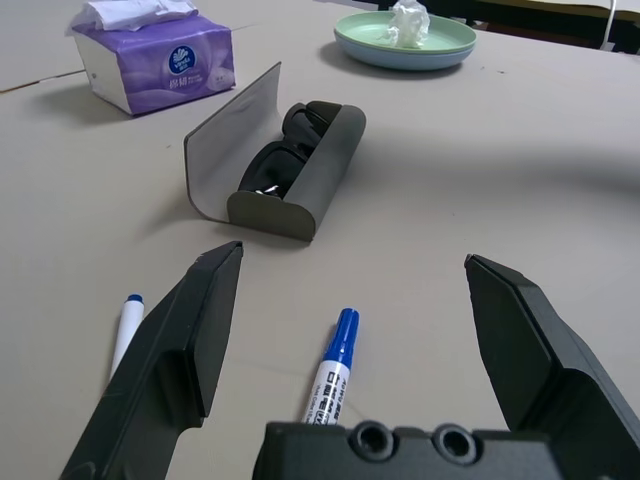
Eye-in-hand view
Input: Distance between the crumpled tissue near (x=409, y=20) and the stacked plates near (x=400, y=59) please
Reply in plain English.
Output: 90 millimetres or so.
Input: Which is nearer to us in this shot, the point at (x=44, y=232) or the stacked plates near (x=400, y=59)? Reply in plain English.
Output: The point at (x=44, y=232) is the nearer one.
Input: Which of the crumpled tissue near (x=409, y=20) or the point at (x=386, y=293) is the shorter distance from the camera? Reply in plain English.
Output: Closer: the point at (x=386, y=293)
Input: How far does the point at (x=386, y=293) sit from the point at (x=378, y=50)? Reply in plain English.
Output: Around 365 millimetres, point to point.
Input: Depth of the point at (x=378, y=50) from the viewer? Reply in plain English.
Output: Roughly 476 millimetres.
